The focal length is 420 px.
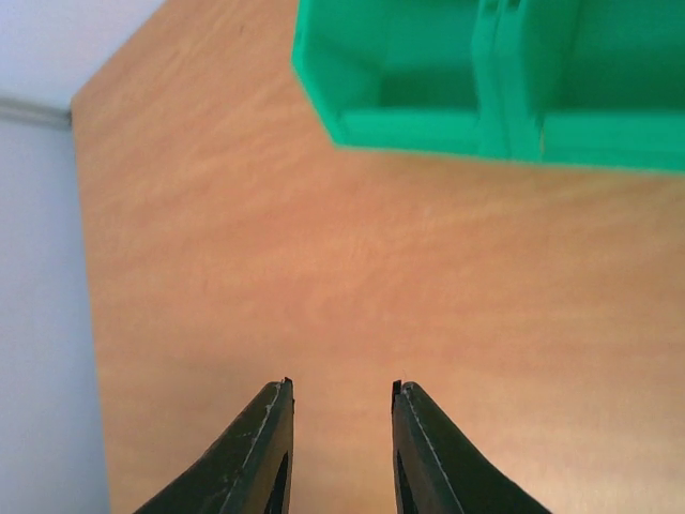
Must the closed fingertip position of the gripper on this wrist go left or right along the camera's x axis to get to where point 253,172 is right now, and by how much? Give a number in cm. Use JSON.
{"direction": "left", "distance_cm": 8.0}

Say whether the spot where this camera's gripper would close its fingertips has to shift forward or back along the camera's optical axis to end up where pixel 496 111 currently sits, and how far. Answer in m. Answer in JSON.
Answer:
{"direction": "forward", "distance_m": 0.099}

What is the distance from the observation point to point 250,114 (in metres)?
0.388

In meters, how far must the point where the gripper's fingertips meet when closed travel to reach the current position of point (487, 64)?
0.153

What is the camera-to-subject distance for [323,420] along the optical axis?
342 millimetres

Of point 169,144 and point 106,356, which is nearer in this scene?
point 169,144

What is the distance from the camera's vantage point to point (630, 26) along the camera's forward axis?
0.204m

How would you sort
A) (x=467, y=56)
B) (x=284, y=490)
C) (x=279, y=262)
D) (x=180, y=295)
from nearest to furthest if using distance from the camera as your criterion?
(x=284, y=490) < (x=467, y=56) < (x=279, y=262) < (x=180, y=295)

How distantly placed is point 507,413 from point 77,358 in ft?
2.211

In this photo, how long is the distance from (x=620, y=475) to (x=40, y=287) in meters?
0.752

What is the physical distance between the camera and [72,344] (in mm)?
668

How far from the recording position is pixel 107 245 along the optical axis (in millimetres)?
596

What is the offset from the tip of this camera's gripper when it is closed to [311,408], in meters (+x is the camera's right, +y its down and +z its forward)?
(-0.024, 0.095, 0.256)

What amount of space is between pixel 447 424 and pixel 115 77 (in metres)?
0.645

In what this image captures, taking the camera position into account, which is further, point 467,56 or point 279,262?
point 279,262

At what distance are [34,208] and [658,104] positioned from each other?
0.784m

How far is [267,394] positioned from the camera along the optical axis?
0.084m

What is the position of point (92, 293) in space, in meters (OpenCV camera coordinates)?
(-0.375, 0.061, 0.634)

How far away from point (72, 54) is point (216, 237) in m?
0.363

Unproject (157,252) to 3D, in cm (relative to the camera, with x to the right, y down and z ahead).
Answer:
(-21.9, -0.2, 50.5)

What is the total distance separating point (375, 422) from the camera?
31.0cm

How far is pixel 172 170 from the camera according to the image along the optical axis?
47.8cm

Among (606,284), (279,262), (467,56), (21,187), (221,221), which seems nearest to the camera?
(606,284)

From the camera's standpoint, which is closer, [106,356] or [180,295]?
[180,295]

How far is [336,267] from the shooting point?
0.330 meters

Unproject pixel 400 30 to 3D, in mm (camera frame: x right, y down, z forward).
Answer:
(42, -151, 283)

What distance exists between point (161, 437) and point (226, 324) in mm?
210
